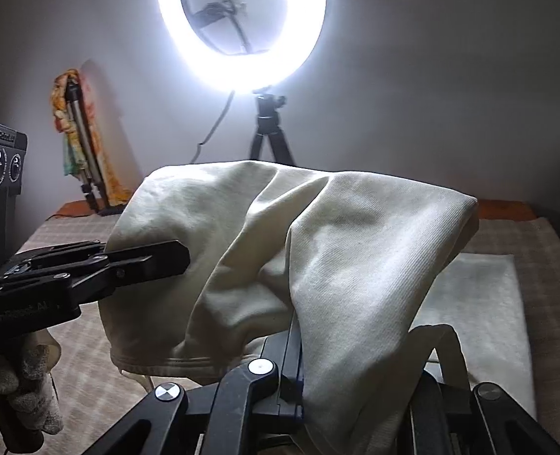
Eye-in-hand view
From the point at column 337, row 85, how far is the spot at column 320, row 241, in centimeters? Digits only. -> 37.8
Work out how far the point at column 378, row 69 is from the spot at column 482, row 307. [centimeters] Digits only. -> 34.7
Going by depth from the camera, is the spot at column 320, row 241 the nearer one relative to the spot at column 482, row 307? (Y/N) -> Y
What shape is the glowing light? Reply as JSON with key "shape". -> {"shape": "ring"}
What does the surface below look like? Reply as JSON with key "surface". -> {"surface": "flat, beige-brown, woven-looking"}
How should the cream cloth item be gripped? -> Pinch a fabric edge firmly
